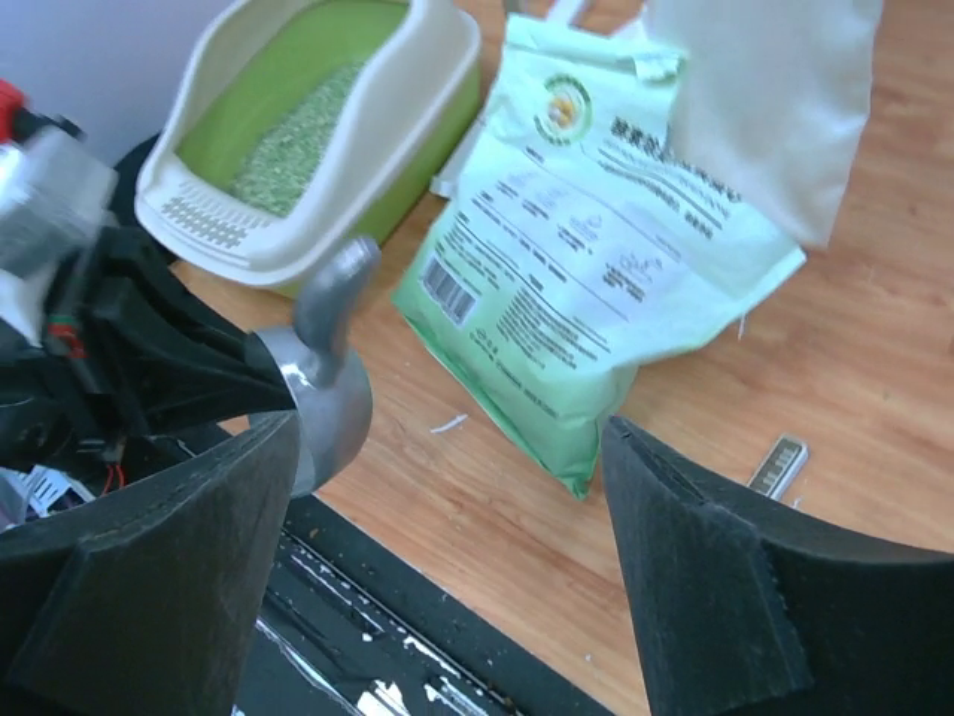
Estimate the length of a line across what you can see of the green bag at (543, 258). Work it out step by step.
Physical span ≈ 24.6 cm
Opposite edges: (444, 364), (668, 127)
Apparent span = sqrt((668 - 444)^2 + (364 - 127)^2) = 326 px
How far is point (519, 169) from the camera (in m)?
0.458
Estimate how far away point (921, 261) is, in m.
0.440
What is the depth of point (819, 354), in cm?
43.2
